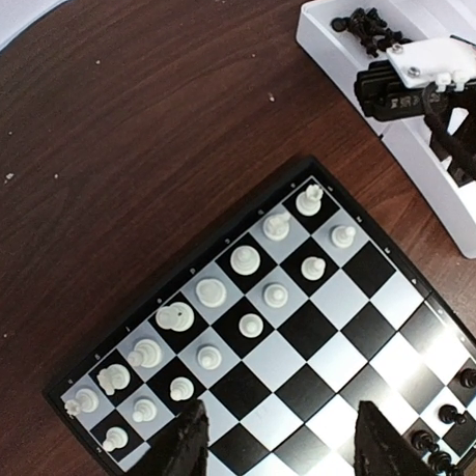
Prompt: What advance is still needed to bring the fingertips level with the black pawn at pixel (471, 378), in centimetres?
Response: 10.5 centimetres

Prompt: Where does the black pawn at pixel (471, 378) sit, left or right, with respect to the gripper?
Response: right

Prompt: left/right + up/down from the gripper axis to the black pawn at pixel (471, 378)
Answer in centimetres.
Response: 15.0 centimetres right, 11.1 centimetres down

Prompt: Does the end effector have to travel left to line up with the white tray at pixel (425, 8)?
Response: no

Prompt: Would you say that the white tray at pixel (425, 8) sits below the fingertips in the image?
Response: no

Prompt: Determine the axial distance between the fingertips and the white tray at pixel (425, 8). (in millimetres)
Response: 346 millimetres

